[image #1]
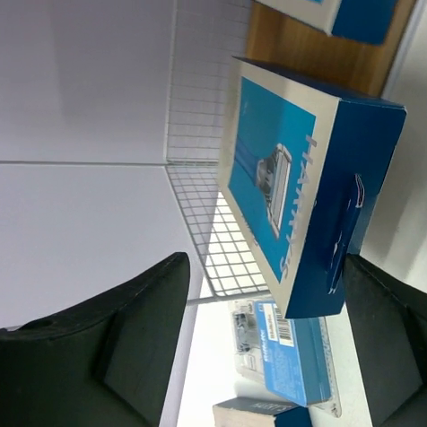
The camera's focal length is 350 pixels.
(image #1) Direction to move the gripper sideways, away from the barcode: left.
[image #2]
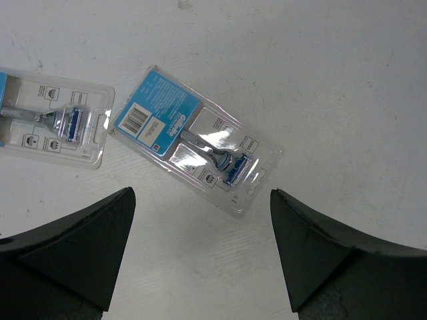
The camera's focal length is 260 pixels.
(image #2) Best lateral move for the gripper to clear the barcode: right.
